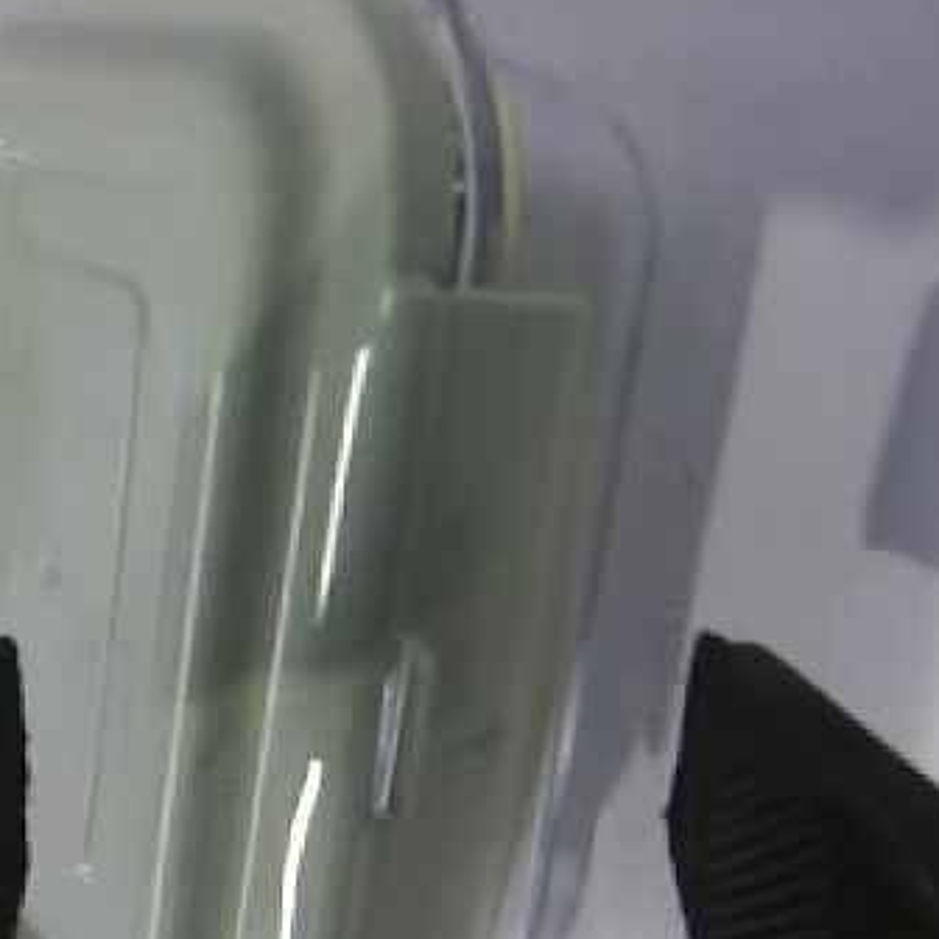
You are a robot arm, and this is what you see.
Measured left/right from the fingertips, the sage-lidded lunch box at column 275, row 331 sits 0.6cm to the left.
The along-axis distance from the fingertips to the sage-lidded lunch box at column 275, row 331 works out to 2.3cm.
For the jaws to point directly at the sage-lidded lunch box at column 275, row 331, the camera frame direction is up.
